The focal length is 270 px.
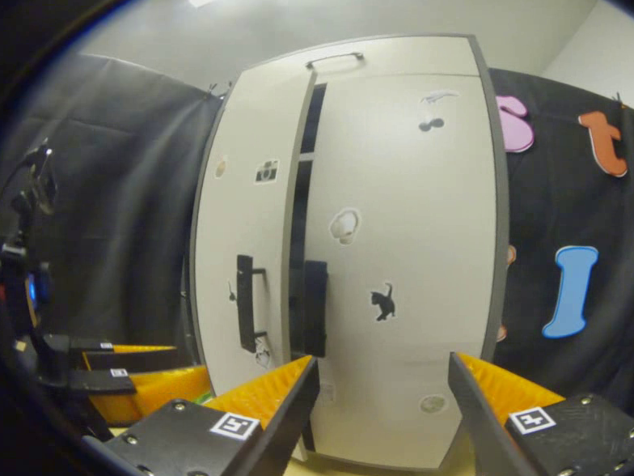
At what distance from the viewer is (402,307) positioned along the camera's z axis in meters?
0.262

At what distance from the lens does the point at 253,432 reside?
6.6 cm

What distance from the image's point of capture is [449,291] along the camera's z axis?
24.2cm

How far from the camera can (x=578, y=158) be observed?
0.389 m

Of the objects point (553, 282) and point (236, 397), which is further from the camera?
point (553, 282)

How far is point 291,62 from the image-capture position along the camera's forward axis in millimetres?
415

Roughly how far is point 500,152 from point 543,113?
54.8cm

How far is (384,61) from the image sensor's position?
0.334 m

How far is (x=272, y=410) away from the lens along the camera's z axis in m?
0.089

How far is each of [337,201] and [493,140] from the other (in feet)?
0.703

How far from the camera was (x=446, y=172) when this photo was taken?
258 millimetres

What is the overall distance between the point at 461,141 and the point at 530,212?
406 mm

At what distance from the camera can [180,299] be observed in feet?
2.592

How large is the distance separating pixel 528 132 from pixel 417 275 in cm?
61.9

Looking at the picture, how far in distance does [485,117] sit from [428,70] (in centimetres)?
14.1

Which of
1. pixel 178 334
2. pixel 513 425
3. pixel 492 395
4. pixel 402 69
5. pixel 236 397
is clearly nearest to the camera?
pixel 513 425

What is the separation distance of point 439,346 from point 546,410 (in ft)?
0.687

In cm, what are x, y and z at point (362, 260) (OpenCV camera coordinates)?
(5.2, 2.9, 29.1)

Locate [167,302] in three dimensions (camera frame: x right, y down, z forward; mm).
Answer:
(-541, 237, 785)

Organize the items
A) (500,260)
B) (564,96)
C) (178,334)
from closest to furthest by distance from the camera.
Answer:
(500,260)
(564,96)
(178,334)

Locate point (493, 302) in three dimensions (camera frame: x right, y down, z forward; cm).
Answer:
(18.5, 7.8, 22.2)

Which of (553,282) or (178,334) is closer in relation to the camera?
(553,282)

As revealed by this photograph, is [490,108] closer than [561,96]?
Yes
